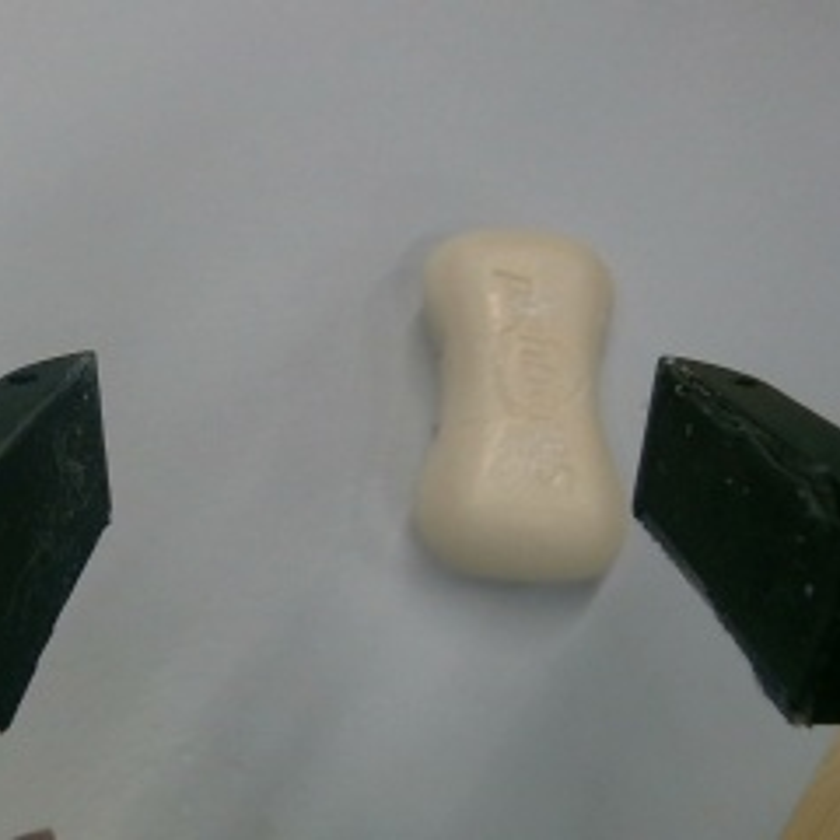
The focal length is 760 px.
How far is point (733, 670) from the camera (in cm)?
19.2
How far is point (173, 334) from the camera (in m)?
0.219
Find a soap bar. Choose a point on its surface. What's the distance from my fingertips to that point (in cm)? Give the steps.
Where the fingertips would meet: at (359, 387), depth ≈ 10.8 cm
Soap bar: at (519, 512), depth ≈ 17.3 cm
Ahead = object depth - fingertip depth = 17.3 - 10.8 = 6.5 cm
Right of the fingertips ≈ 3.9 cm
Down from the fingertips ≈ 2.6 cm
Straight-line distance = √(ahead² + right² + down²) = √(6.5² + 3.9² + 2.6²) = 8.0 cm
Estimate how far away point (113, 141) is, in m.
0.241
